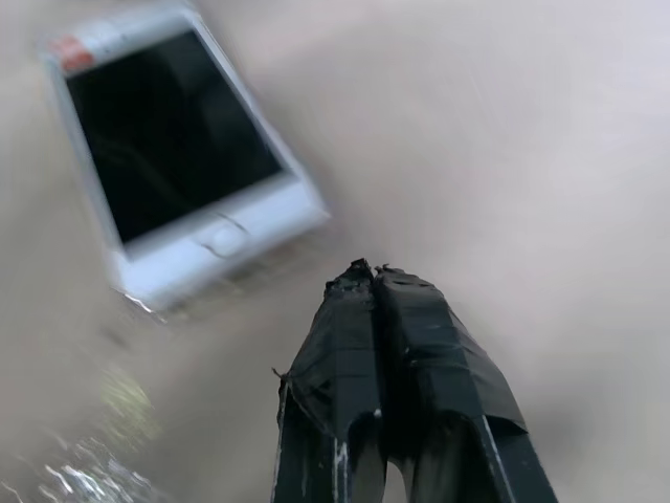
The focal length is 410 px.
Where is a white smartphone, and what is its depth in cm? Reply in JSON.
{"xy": [205, 204], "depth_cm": 11.9}
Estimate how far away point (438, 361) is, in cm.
6.1
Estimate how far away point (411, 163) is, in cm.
13.8
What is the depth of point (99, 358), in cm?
11.0
